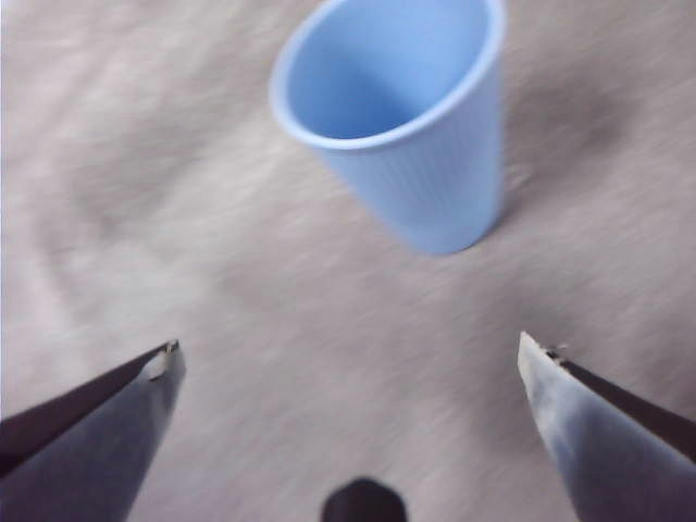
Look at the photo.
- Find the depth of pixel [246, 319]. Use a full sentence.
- The distance from the camera to pixel [246, 319] is 274mm.
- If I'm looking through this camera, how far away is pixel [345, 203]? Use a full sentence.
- In camera coordinates, pixel [345, 203] has a depth of 284mm.
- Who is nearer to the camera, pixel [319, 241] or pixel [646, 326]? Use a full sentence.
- Of the two, pixel [319, 241] and pixel [646, 326], the one nearest the camera is pixel [646, 326].
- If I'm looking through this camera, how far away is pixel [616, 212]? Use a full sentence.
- Looking through the camera, pixel [616, 212] is about 224mm away.
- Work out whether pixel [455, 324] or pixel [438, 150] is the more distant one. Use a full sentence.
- Seen from the camera, of pixel [455, 324] and pixel [438, 150] the further one is pixel [455, 324].
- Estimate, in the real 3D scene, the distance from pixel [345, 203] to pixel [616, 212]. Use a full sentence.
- Between pixel [345, 203] and pixel [616, 212], the distance is 139mm.
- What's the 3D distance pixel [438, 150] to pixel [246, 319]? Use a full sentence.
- Taking depth into account, pixel [438, 150] and pixel [246, 319] are 159mm apart.
